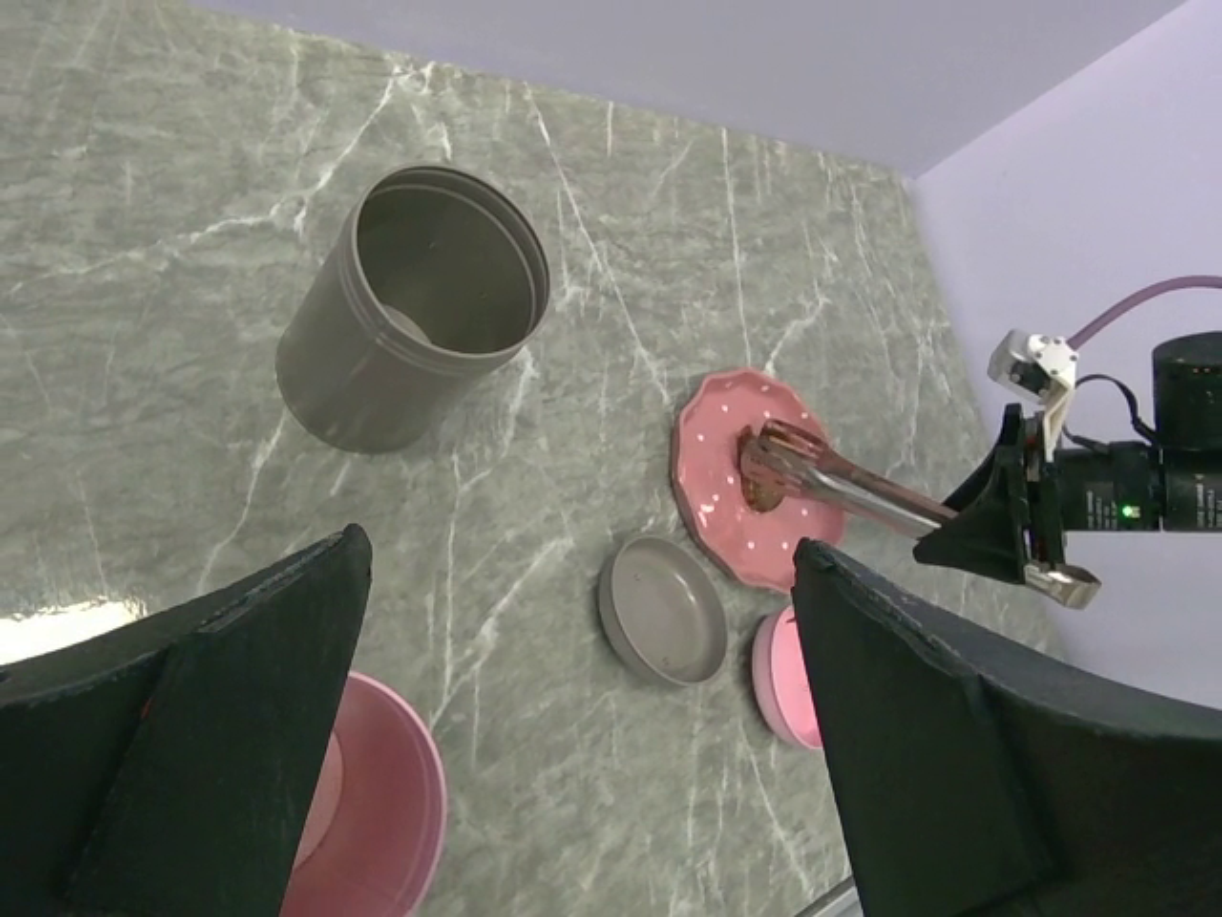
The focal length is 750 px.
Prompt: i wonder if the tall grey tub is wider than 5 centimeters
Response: Yes.

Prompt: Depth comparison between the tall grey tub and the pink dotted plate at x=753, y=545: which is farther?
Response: The pink dotted plate.

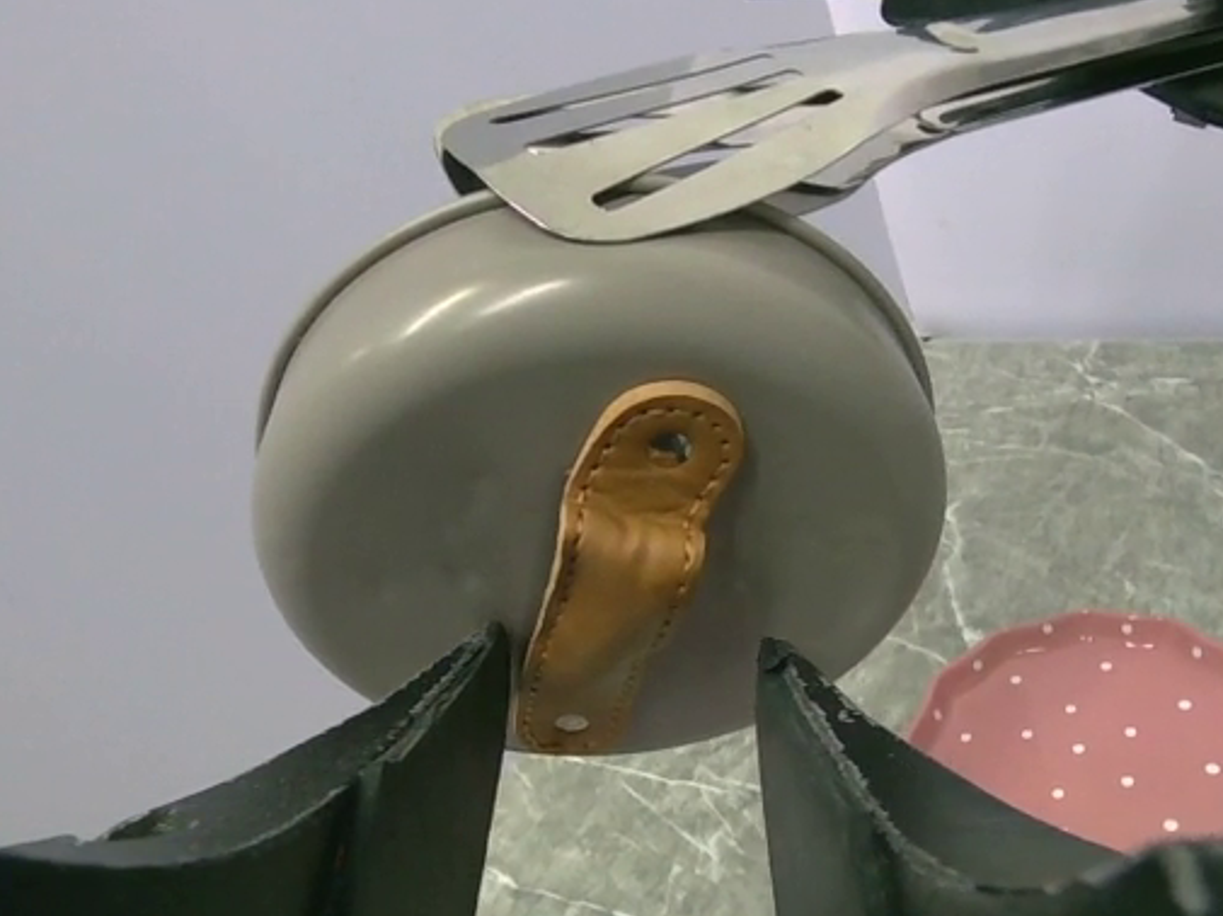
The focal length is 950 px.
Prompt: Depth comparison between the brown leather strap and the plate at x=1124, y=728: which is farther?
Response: The plate.

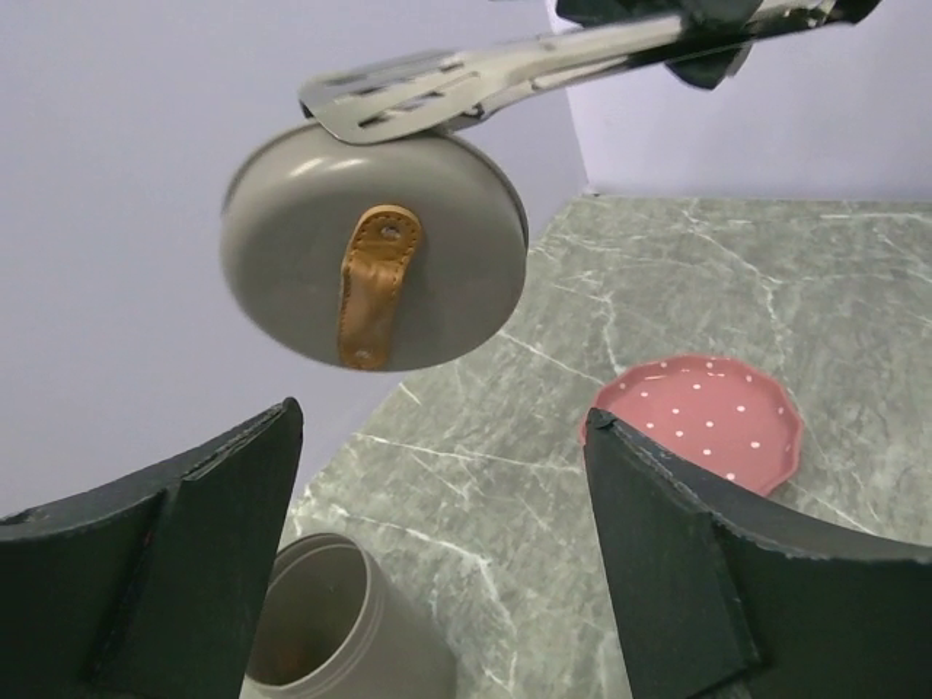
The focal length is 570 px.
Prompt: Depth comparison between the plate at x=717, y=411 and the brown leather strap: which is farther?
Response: The plate.

